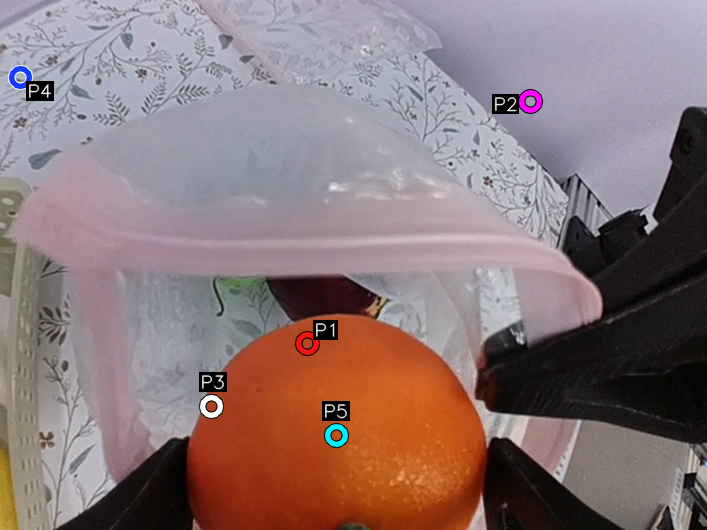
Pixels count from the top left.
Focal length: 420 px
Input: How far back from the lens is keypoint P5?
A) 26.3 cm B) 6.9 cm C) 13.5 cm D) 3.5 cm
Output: B
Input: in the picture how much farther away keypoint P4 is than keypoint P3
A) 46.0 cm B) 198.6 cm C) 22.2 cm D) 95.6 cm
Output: C
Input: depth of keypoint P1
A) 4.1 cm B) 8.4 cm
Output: B
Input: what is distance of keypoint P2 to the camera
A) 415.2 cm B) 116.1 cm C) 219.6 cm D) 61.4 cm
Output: D
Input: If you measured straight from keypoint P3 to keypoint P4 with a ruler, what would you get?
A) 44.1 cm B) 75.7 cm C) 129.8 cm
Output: A
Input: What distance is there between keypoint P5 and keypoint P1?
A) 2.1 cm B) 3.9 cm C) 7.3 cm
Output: A
